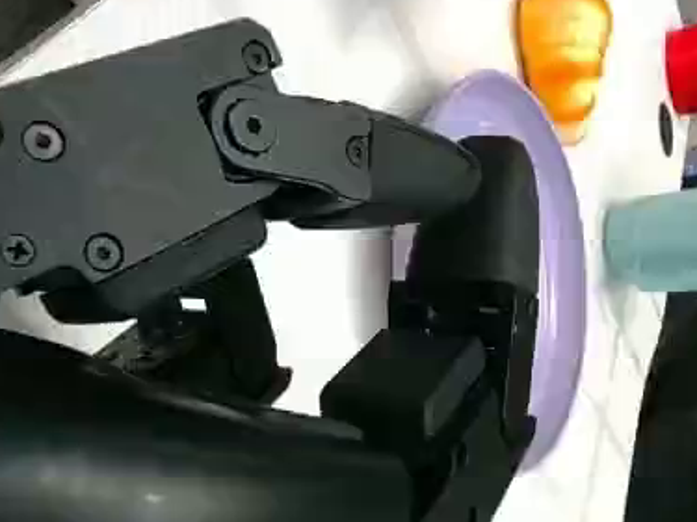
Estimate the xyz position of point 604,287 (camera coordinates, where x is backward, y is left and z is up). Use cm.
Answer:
(-54.9, -19.9, -2.0)

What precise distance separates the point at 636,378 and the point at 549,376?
0.762 ft

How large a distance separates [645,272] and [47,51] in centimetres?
45.0

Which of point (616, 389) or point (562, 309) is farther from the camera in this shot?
point (616, 389)

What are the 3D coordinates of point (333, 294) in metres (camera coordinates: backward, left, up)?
(-0.282, 0.005, -0.013)

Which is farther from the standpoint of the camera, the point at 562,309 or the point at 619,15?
the point at 619,15

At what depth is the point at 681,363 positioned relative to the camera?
0.966 meters

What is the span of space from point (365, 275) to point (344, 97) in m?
0.073

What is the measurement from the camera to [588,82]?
1.425 feet

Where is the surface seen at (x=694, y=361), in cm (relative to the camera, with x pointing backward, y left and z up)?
(-95.7, -47.6, -13.8)

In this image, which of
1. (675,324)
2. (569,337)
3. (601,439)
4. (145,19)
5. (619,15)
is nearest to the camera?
(145,19)

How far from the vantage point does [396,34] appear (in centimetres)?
33.4

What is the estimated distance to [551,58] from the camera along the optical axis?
43.1 centimetres

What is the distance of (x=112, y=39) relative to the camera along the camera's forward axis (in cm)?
21.2

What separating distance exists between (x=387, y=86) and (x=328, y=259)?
9.1 centimetres

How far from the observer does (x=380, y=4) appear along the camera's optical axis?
0.326 meters

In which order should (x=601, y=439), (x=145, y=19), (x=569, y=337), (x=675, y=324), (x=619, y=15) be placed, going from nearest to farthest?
(x=145, y=19) < (x=569, y=337) < (x=601, y=439) < (x=619, y=15) < (x=675, y=324)

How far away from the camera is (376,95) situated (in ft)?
1.044

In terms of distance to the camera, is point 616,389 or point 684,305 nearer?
point 616,389

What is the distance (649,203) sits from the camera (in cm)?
54.1

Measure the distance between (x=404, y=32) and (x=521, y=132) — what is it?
97mm

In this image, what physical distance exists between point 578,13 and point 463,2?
8.2cm

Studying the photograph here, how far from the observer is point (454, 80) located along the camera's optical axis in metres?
0.376
